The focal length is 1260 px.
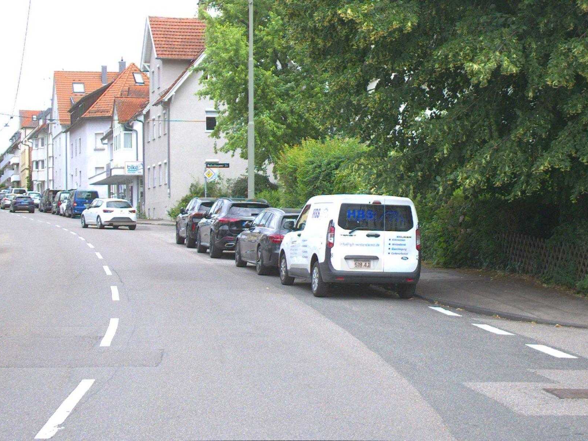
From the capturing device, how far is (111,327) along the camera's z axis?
16427 millimetres

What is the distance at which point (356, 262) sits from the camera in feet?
69.4

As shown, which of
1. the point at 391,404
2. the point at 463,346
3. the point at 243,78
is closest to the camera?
the point at 391,404

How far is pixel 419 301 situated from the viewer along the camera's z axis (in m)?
22.0

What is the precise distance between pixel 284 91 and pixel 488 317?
3792 cm

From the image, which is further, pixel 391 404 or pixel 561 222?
pixel 561 222

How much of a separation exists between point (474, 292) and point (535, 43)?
4757 mm

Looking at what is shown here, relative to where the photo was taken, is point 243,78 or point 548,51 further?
point 243,78

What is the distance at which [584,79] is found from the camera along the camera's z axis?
19515 mm

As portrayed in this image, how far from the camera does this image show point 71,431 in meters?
8.67

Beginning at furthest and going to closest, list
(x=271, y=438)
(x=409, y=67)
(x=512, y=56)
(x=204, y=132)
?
(x=204, y=132) > (x=409, y=67) > (x=512, y=56) > (x=271, y=438)

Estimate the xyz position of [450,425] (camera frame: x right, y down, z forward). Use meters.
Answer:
(1.15, 1.49, 9.27)

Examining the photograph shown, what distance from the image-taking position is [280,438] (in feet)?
27.4

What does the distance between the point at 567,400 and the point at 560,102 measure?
11.2 meters

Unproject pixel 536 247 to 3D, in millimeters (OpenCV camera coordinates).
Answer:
(4633, 521, 24136)

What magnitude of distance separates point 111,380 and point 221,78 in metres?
52.1

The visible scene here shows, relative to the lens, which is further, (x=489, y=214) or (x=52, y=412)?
(x=489, y=214)

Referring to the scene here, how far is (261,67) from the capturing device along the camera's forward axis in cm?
5378

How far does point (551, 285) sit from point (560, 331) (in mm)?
5263

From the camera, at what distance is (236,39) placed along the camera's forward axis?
5636 centimetres

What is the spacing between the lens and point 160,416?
30.1 ft

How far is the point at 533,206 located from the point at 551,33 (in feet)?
16.7

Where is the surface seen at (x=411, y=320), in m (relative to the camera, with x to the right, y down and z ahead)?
(1.72, 1.46, 18.52)
